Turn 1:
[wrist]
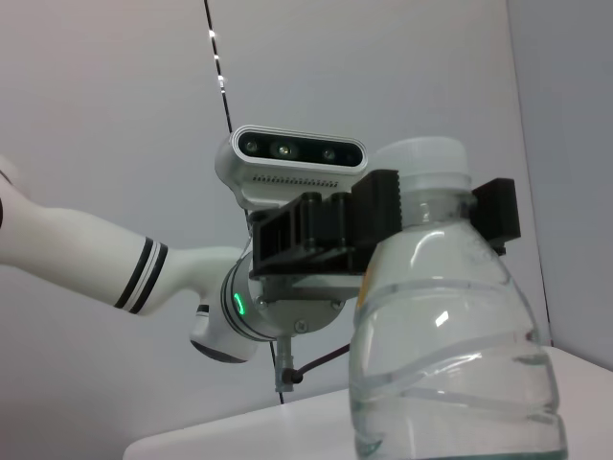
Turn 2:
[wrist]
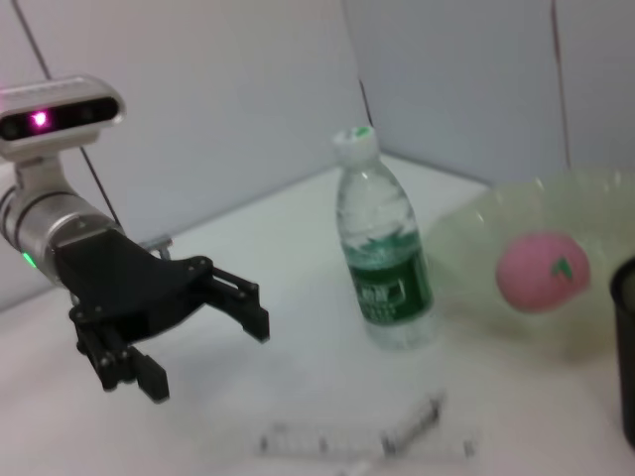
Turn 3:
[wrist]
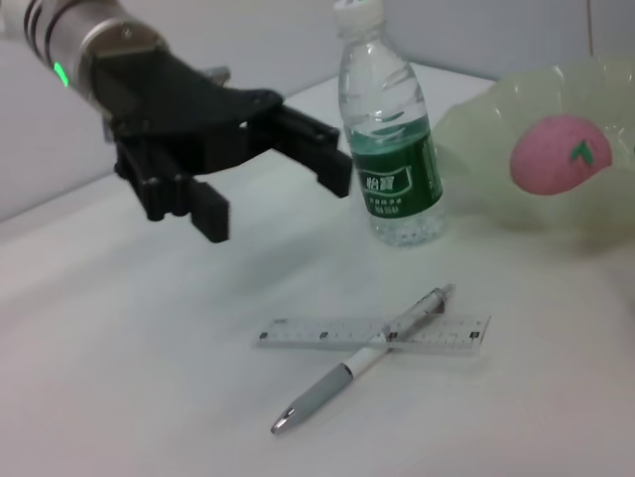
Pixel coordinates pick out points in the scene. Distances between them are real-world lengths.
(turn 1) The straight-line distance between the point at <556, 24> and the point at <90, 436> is 0.762 m.
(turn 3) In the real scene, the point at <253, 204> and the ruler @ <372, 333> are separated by 0.253 m, point to point.
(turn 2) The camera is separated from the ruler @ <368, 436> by 0.406 m.
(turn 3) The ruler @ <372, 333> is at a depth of 0.383 m.
